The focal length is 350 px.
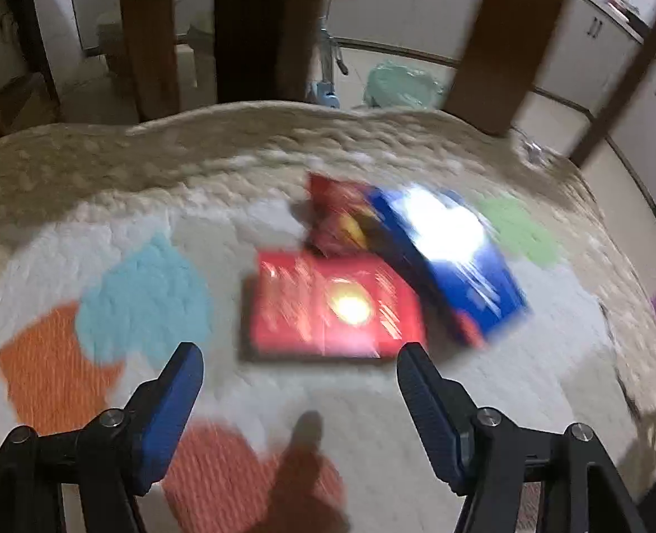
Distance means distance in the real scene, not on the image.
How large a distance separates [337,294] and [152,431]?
0.124 meters

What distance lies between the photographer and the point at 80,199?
0.212 meters

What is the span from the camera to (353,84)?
44.78 inches

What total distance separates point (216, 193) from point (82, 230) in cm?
10.7

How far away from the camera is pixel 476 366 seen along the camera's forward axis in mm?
203

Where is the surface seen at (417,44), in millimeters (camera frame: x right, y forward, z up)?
(438, 1323, 1020)

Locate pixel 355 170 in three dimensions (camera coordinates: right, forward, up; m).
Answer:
(0.022, 0.270, 0.077)

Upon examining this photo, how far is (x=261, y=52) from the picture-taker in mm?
201

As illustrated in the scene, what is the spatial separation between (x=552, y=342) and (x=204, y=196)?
0.288m

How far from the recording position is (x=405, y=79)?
2.811ft

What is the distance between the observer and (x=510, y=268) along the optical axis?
25.2cm

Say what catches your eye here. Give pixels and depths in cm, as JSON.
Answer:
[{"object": "mint bag", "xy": [402, 84], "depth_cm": 83.5}, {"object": "rug", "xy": [80, 199], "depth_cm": 21.2}, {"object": "flat red box", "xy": [334, 313], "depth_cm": 17.4}, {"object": "blue carton", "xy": [449, 257], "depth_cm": 18.3}, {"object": "red snack bag", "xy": [337, 221], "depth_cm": 19.8}]

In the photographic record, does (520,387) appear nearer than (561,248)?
Yes

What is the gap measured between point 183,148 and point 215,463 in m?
0.197

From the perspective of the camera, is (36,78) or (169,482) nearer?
(169,482)

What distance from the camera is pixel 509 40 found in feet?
0.692

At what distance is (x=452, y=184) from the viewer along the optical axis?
0.294 m
